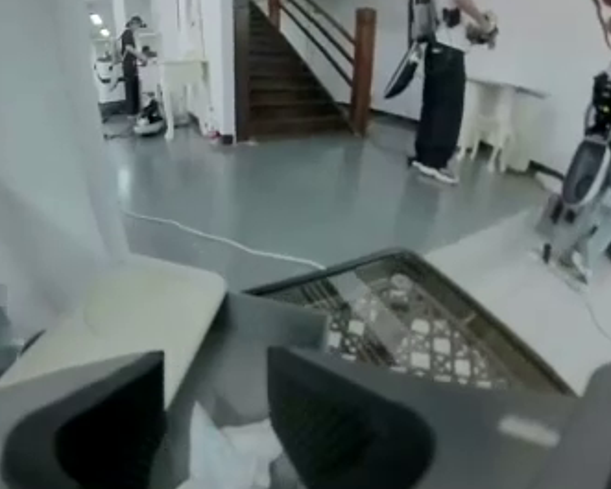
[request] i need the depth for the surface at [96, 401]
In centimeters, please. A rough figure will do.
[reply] I'd say 6 cm.
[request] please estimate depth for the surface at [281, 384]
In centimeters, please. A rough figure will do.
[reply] I'd estimate 11 cm.
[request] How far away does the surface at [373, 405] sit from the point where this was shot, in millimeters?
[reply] 80 mm, roughly.
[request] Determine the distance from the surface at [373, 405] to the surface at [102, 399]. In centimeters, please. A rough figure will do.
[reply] Roughly 8 cm.
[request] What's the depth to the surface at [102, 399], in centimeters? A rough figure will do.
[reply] Looks like 6 cm.
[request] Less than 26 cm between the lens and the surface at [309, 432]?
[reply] yep
